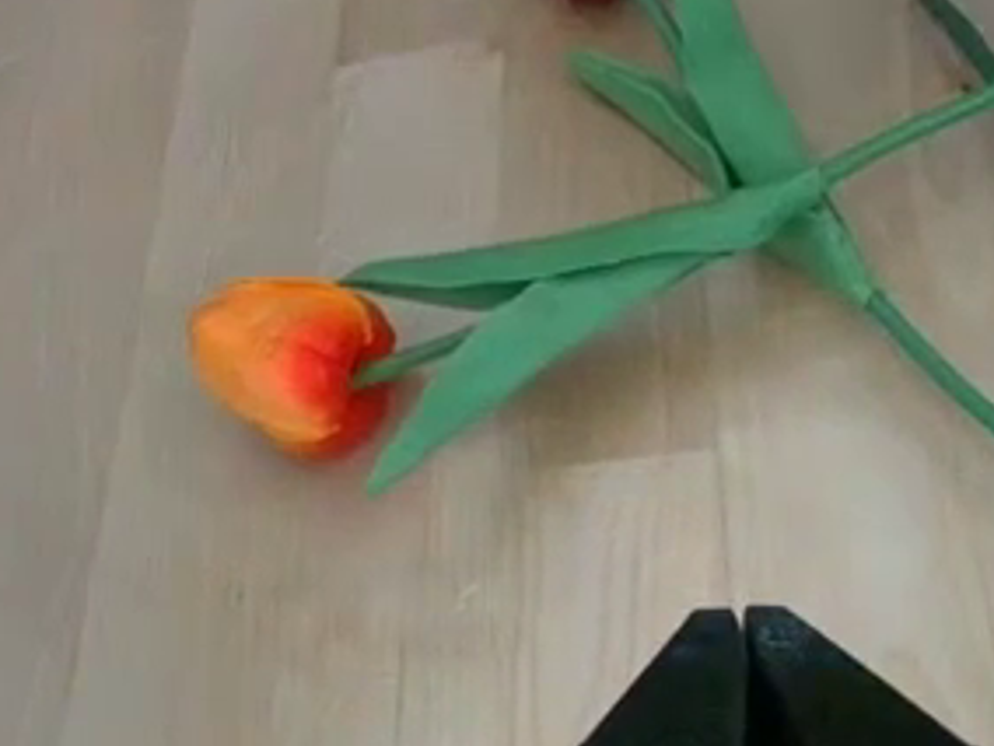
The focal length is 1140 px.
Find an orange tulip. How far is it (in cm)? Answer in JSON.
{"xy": [295, 355], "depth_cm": 23.1}
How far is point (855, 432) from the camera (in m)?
0.23
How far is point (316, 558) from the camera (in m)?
0.24
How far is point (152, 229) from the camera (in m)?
0.30
